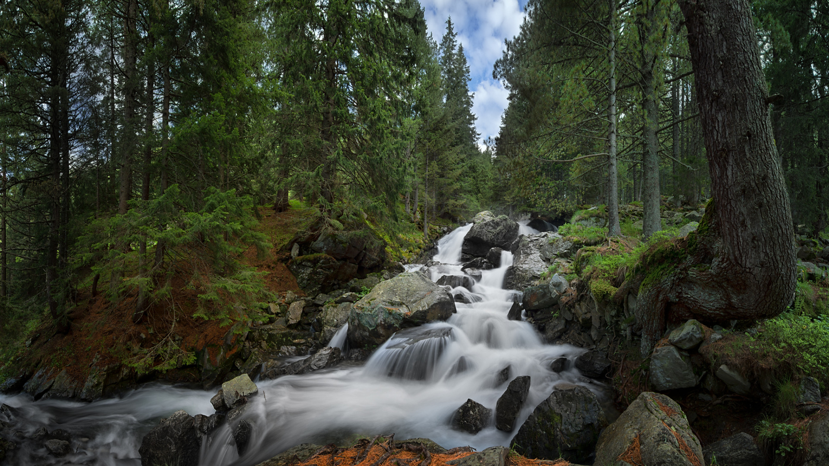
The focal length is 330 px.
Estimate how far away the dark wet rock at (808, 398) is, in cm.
336.3
